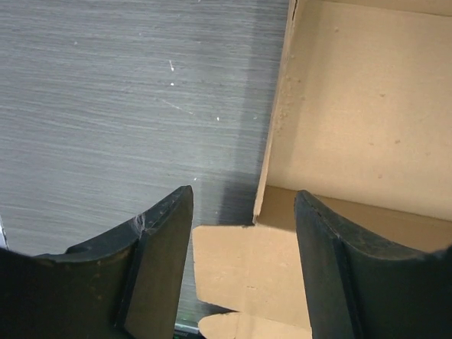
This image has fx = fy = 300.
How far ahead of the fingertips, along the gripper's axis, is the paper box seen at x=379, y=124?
I'd say 0.114 m.
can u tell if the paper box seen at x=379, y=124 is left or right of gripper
Confirmed: right.
